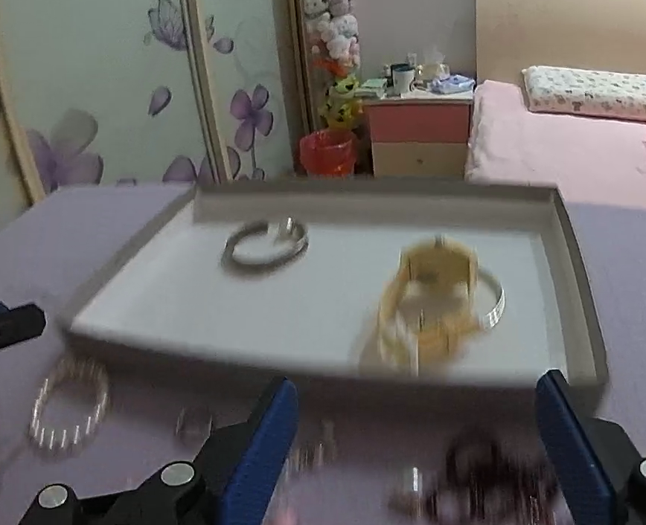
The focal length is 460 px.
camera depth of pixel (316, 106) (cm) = 220.0
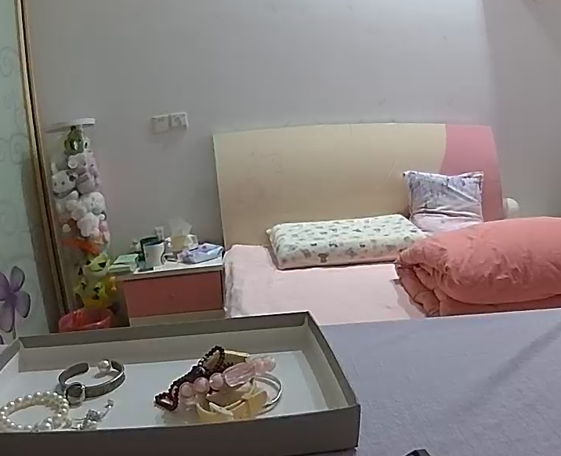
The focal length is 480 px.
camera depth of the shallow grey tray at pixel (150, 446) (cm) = 29.0
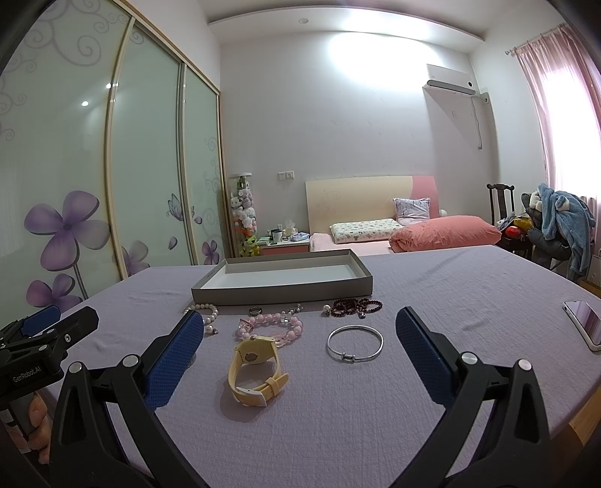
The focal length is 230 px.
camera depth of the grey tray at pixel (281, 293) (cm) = 38.1
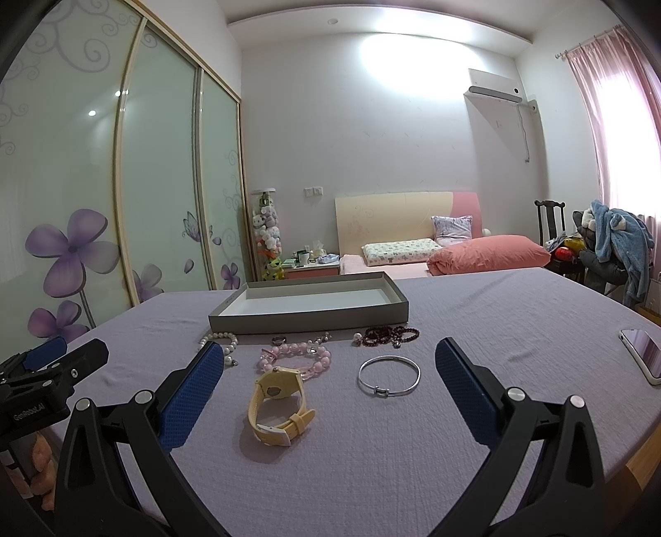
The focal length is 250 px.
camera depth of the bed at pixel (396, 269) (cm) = 180.4
